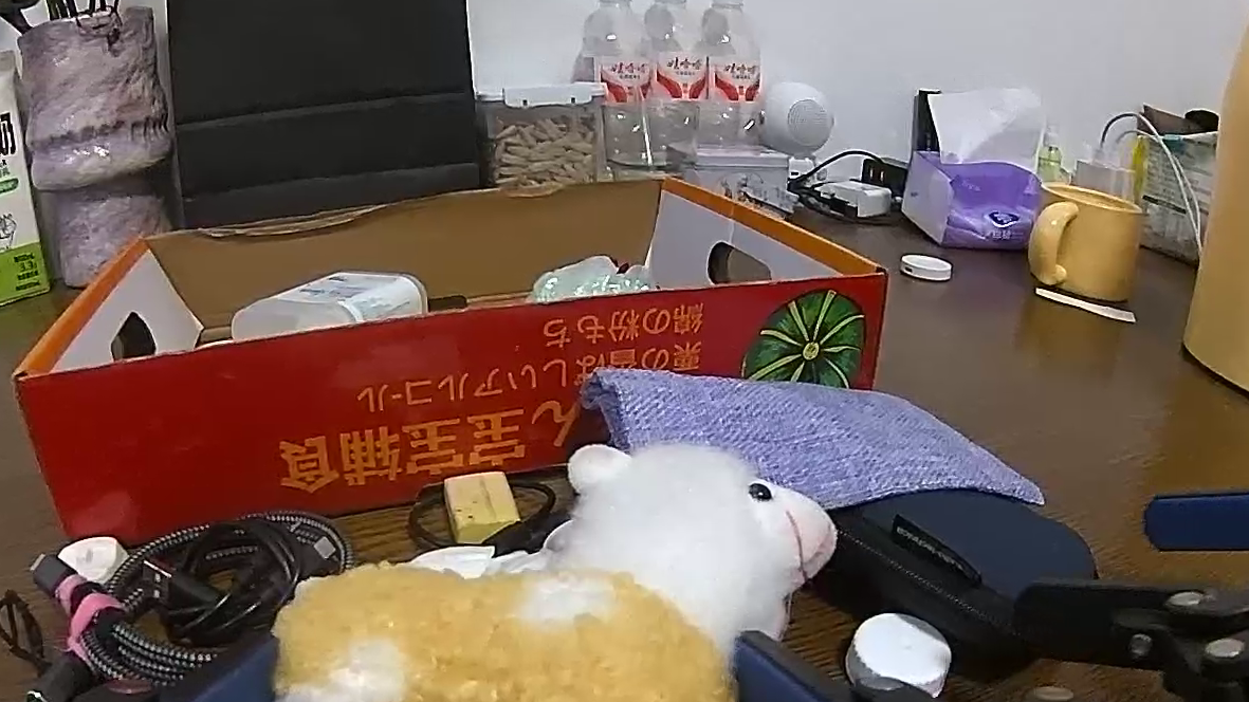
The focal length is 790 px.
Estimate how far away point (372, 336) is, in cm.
24.5
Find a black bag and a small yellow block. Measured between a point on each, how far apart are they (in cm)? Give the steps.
Black bag: pixel (317, 11), depth ≈ 56.3 cm
Small yellow block: pixel (476, 501), depth ≈ 26.2 cm
Difference in the image plane ≈ 40.3 cm
Depth difference = 56.3 - 26.2 = 30.1 cm
Total distance = sqrt(difference in the image plane^2 + depth difference^2) = sqrt(40.3^2 + 30.1^2) = 50.3 cm
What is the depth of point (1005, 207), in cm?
60.2
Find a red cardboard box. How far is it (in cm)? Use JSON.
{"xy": [159, 425], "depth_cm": 24.1}
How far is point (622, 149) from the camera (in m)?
0.67
